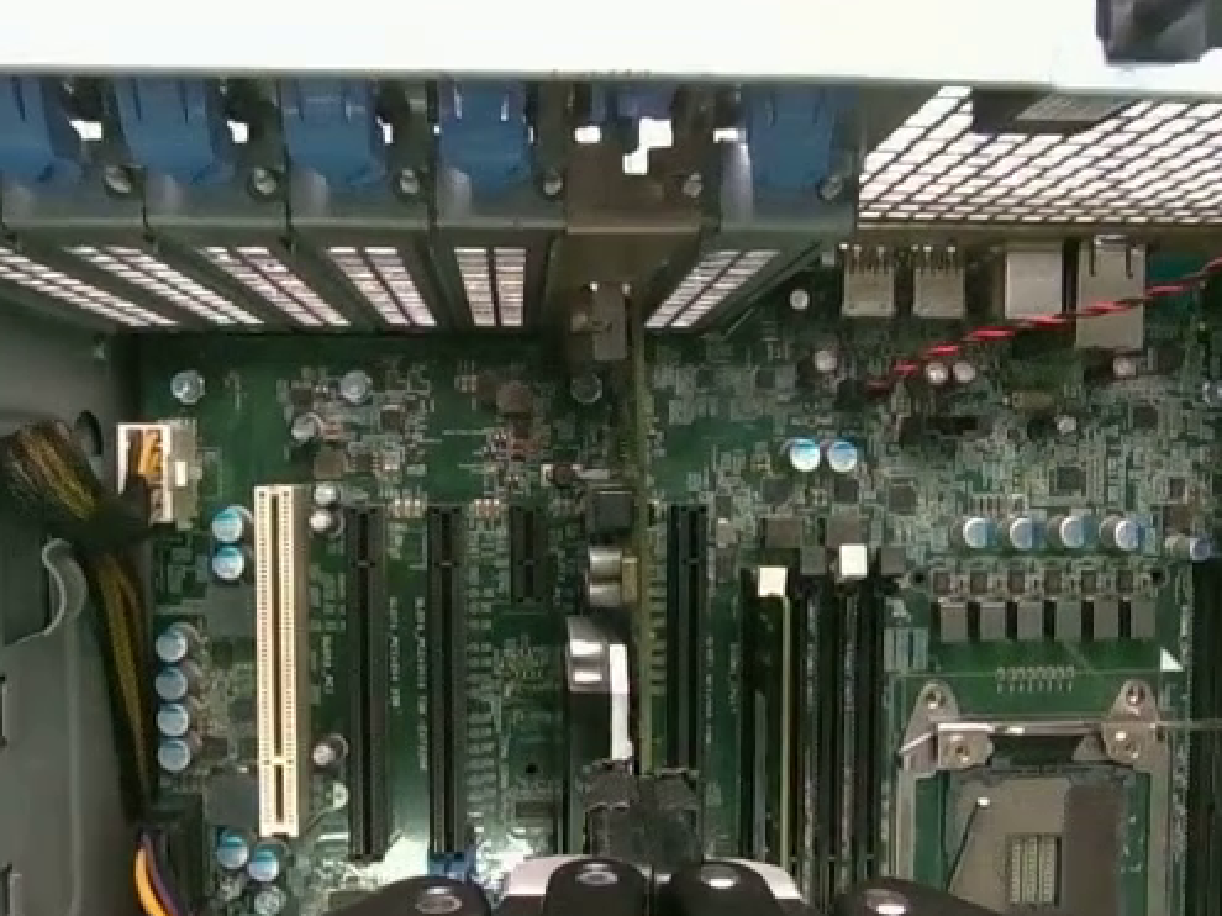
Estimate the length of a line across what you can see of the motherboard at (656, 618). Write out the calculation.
Actual size ≈ 27.4 cm
Edges: (157, 625), (1194, 612)
Apparent size = sqrt((1194 - 157)^2 + (625 - 612)^2) = 1037 px
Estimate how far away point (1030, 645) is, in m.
0.259
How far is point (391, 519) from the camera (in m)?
0.248
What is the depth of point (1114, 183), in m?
0.190
